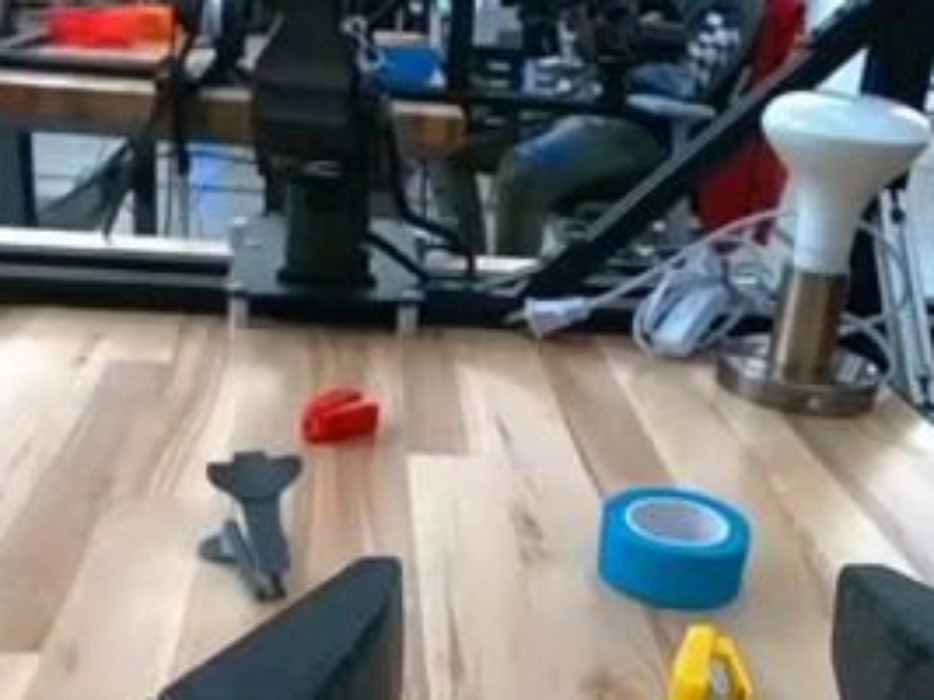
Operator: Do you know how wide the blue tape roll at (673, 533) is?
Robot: Roughly 57 mm.
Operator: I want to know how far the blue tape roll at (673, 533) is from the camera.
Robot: Depth: 475 mm.
